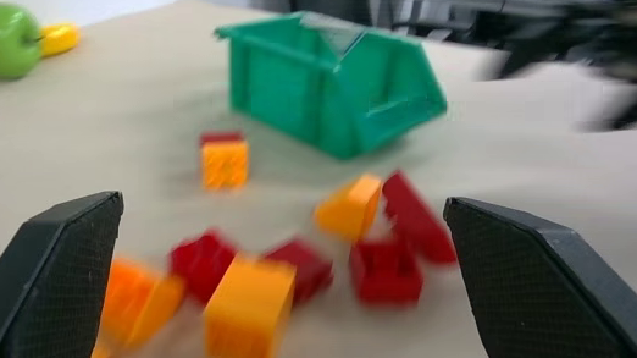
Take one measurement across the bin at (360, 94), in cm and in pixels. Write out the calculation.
Physical size ≈ 19.7 cm
Endpoints: (229, 65), (443, 113)
Apparent size = √((443 - 229)² + (113 - 65)²) = 219 px
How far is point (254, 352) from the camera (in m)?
0.207
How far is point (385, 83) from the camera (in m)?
0.466
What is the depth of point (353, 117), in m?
0.374
